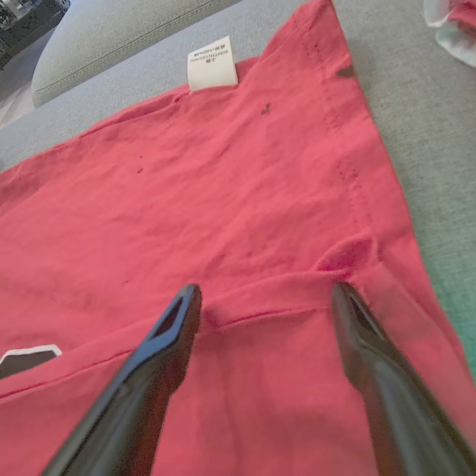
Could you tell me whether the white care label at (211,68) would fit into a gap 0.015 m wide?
no
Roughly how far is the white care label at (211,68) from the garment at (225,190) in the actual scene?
~0.082 m
